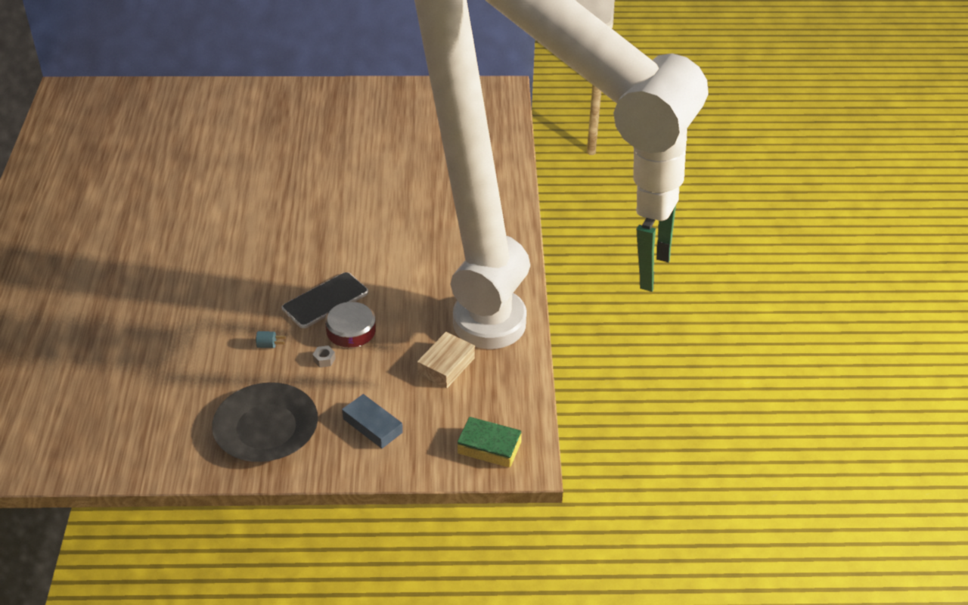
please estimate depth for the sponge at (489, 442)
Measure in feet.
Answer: 6.4
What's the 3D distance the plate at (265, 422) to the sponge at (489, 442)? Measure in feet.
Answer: 1.2
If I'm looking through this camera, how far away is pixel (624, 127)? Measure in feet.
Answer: 5.6
